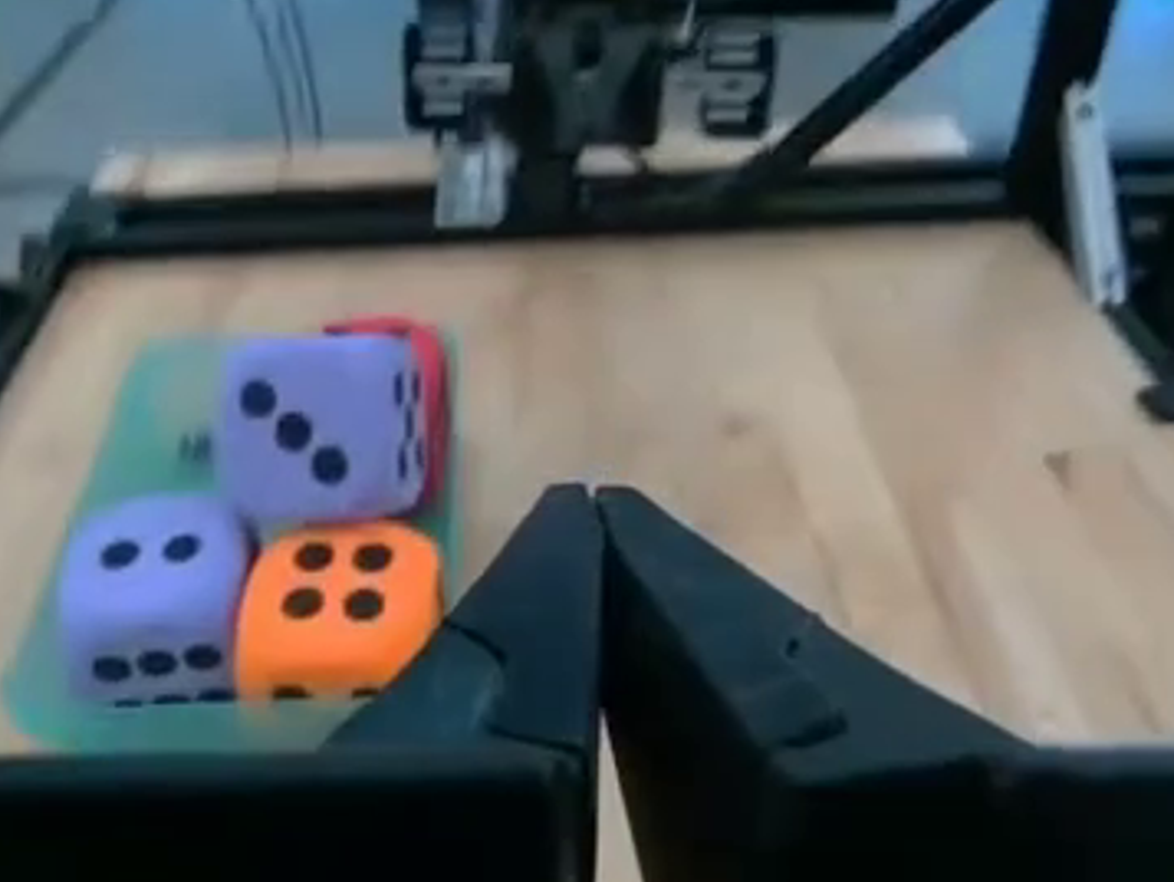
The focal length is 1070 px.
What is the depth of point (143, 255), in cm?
80.0
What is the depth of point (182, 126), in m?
2.904
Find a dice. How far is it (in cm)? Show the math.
Location: (159, 554)
Opposite edges: (154, 495), (154, 702)
Span in the image = 702 - 495 = 207 px
Actual span ≈ 8.8 cm
Distance = focal length * actual span / span in the image = 1070 * 8.8 / 207 = 45.5 cm
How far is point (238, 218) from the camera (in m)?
0.815
